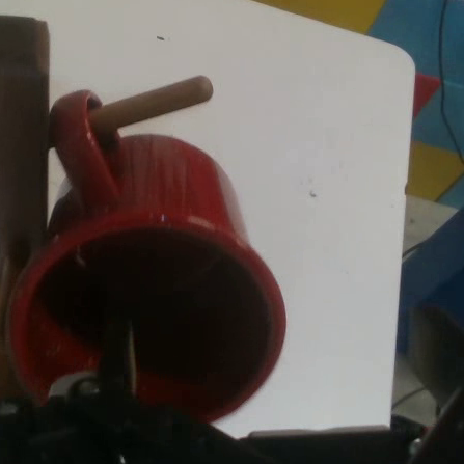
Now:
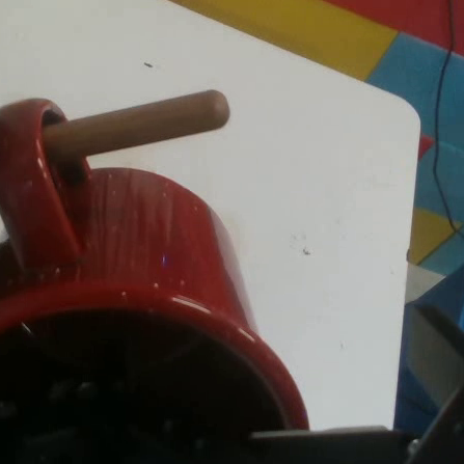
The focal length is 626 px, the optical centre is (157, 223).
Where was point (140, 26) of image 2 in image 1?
[149, 3]
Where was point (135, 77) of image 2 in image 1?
[148, 51]
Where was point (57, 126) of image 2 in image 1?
[97, 109]
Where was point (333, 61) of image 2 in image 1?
[336, 14]
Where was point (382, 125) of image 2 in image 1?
[378, 73]
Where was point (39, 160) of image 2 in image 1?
[88, 133]
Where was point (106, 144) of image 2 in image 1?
[133, 120]
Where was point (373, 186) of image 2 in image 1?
[371, 131]
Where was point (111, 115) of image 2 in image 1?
[134, 100]
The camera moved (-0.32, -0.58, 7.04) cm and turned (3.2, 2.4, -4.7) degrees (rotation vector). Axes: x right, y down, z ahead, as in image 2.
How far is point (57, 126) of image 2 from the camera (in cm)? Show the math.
Match in image 1: (97, 109)
Lens distortion: small
Without the rotation = (97, 109) rotated by (-3.2, -2.4, 4.7) degrees = (79, 139)
Disparity in x = 79 − 57 = 22 px
Pixels from centre = 79 − 157 = -78 px
Depth = (focal length × move right − pixels from centre × move ahead) ÷ disparity = (626 × (-0.32) − (-78) × 7.04) ÷ 22 = (-200.32 − (-549.12)) ÷ 22 = 348.8 ÷ 22 = 15.9 cm
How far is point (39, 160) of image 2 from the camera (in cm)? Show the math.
Match in image 1: (88, 133)
Lens distortion: small
Without the rotation = (88, 133) rotated by (-3.2, -2.4, 4.7) degrees = (68, 162)
Disparity in x = 68 − 39 = 29 px
Pixels from centre = 68 − 157 = -89 px
Depth = (focal length × move right − pixels from centre × move ahead) ÷ disparity = (626 × (-0.32) − (-89) × 7.04) ÷ 29 = (-200.32 − (-626.56)) ÷ 29 = 426.24 ÷ 29 = 14.7 cm
